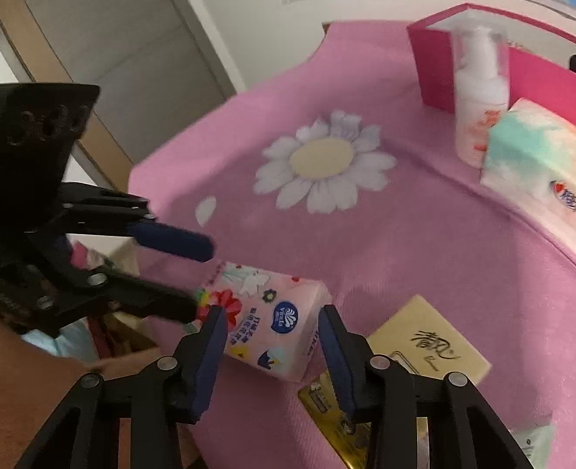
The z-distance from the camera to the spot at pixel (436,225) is 16 centimetres.
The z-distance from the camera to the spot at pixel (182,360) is 7 centimetres.
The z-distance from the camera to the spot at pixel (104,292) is 9 centimetres.
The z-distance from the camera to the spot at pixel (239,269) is 16 centimetres.
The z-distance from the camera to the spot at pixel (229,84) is 126 centimetres.
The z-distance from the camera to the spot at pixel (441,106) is 25 centimetres.
